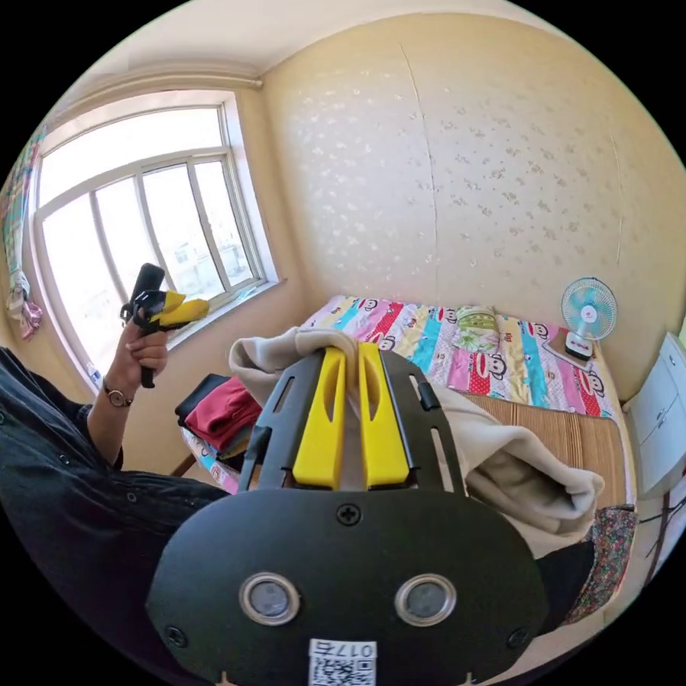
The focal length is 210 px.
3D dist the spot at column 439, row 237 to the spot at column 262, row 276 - 5.5 feet
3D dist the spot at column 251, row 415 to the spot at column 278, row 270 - 5.2 feet
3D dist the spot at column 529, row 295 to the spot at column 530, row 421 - 3.3 feet
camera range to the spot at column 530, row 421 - 2.3 feet
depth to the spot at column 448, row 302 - 5.3 feet
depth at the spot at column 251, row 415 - 2.7 feet
